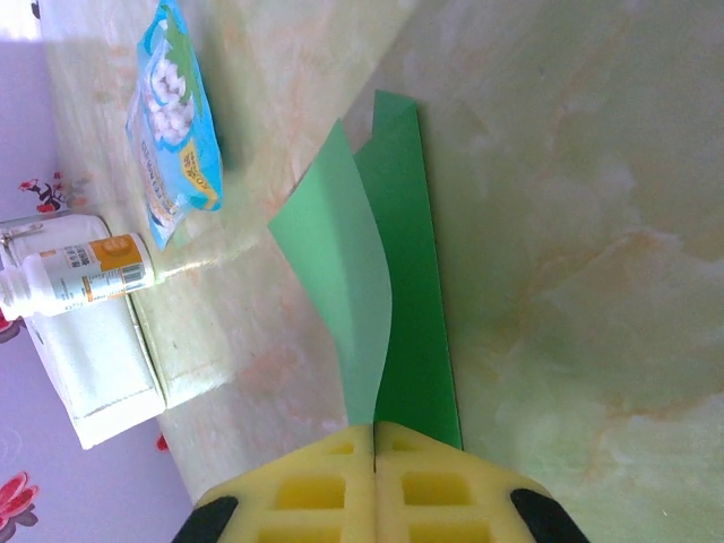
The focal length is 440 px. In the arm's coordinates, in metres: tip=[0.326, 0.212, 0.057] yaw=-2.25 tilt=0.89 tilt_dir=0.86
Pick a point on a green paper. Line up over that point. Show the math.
Green paper: pixel (325, 232)
Spot straight below the gripper: (499, 363)
Error right in the image ≈ -0.070 m
Error up in the image ≈ 0.022 m
Image right, in the arm's axes = (cos(yaw), sin(yaw)) = (cos(-2.25), sin(-2.25)) = (-0.628, -0.778)
Image up, in the arm's axes = (-sin(yaw), cos(yaw)) = (0.778, -0.628)
Move = error right × image right + error up × image up = -0.070 × (-0.628, -0.778) + 0.022 × (0.778, -0.628) = (0.061, 0.041) m
New position = tip + move = (0.326, 0.212) + (0.061, 0.041) = (0.387, 0.253) m
Distance to move = √(0.061² + 0.041²) = 0.073 m
Lined up already (within 0.02 m)? 0.073 ≥ 0.02, so no
